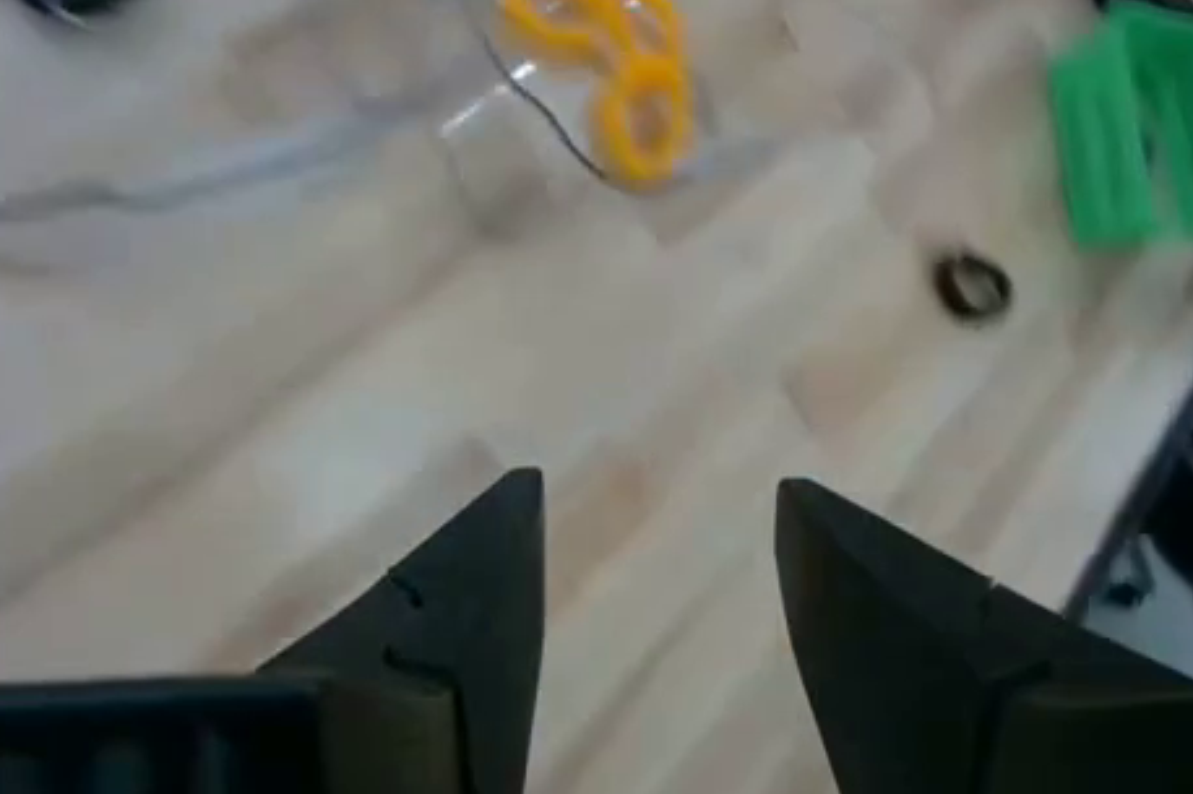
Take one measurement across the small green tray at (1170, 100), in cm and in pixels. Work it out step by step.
Real size ≈ 16.2 cm
Edges: (1128, 1), (1163, 238)
Size in pixels = sqrt((1163 - 1128)^2 + (238 - 1)^2) = 240 px
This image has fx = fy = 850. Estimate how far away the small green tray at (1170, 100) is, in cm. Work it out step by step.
Depth = focal length * real size / size in pixels = 850 * 16.2 / 240 = 57.4 cm
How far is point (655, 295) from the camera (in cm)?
39.9
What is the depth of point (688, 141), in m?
0.417
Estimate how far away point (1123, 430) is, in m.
0.551
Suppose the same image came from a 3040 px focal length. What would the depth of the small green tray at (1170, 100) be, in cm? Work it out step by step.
Depth = focal length * real size / size in pixels = 3040 * 16.2 / 240 = 205.2 cm
